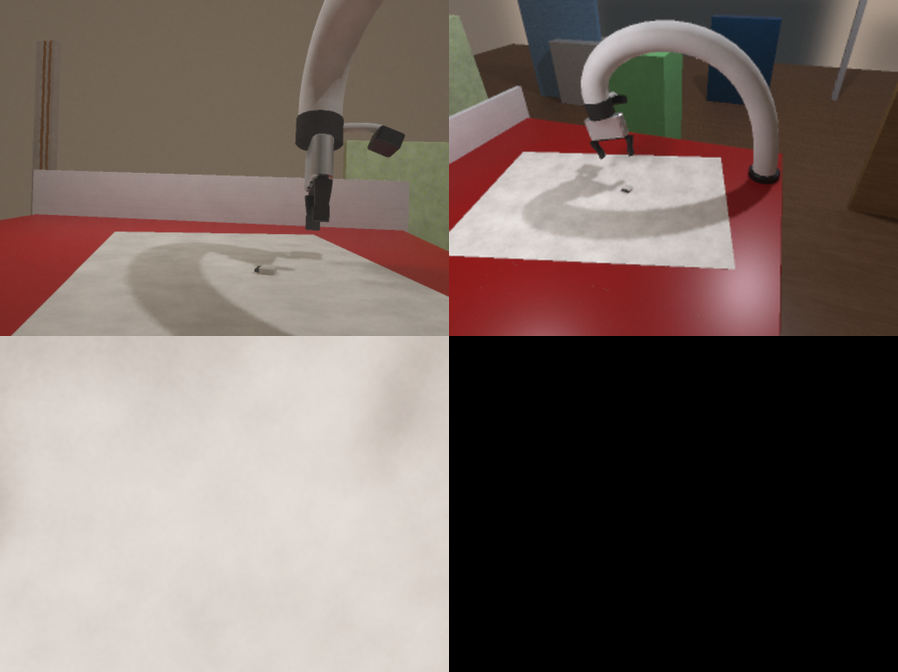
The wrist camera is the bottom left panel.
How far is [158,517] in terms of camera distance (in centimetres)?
19.0

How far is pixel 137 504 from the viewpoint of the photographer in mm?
187

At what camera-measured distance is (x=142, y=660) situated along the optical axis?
0.20 metres

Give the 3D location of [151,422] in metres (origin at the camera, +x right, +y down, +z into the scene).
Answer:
(-0.019, -0.021, 0.180)

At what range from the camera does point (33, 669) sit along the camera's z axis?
193 millimetres

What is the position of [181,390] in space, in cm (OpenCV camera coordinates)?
(-1.1, -2.9, 18.0)

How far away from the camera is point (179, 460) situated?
0.19m

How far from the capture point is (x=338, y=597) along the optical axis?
0.712ft

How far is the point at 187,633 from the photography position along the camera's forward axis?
20.5 centimetres

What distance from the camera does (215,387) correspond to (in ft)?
0.60

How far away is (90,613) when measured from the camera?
0.19m

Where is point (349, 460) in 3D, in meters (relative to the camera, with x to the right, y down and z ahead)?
(0.035, -0.012, 0.202)
